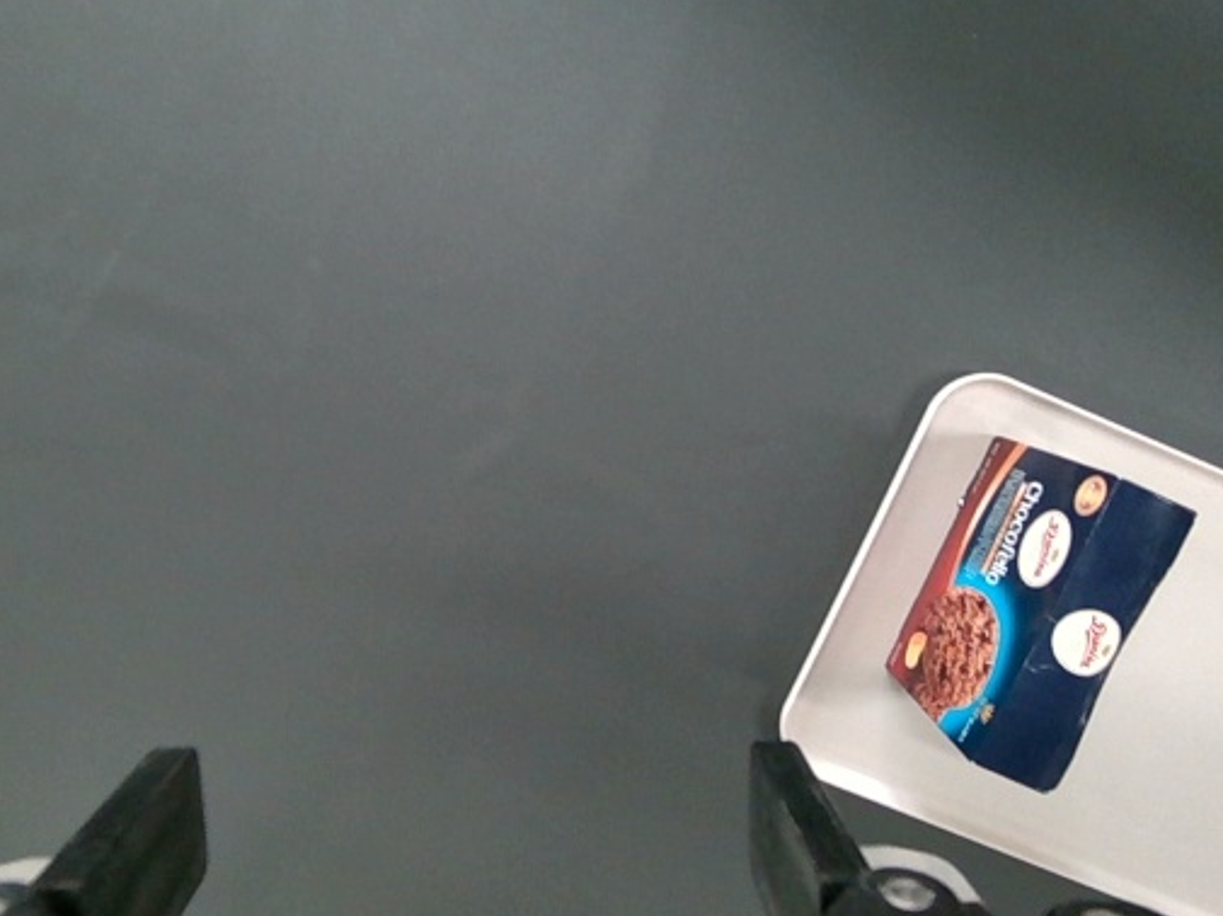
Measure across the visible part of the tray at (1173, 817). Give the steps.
Actual size ≈ 26.4 cm
Opposite edges: (1031, 861), (1192, 458)
Size in the image = √((1192 − 1031)² + (861 − 458)²) = 434 px
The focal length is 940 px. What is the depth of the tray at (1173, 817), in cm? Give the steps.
Depth = focal length × actual size ÷ size in the image = 940 × 26.4 ÷ 434 = 57.2 cm
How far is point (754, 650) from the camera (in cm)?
56.4
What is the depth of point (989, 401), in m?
0.537
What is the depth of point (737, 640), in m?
0.563
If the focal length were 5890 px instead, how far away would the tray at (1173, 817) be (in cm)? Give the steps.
Depth = focal length × actual size ÷ size in the image = 5890 × 26.4 ÷ 434 = 358.3 cm
